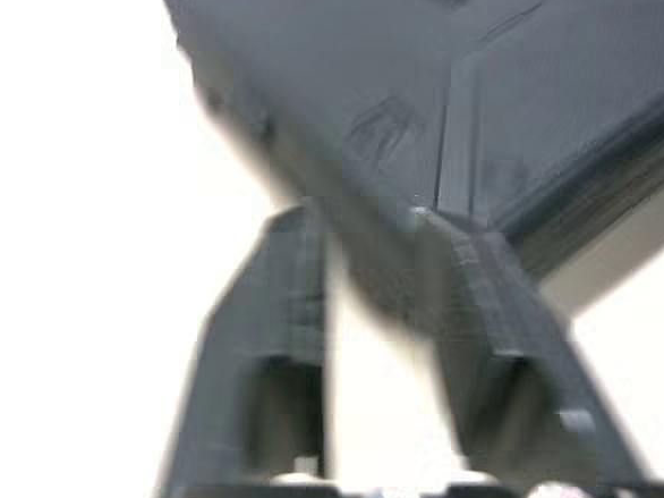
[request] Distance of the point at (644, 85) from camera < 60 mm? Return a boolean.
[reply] false
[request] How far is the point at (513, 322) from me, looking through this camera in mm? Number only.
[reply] 61
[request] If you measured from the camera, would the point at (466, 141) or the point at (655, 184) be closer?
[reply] point at (466, 141)
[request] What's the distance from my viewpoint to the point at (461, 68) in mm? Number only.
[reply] 162
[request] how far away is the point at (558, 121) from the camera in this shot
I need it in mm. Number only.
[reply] 143
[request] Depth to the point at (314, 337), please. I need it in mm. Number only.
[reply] 61
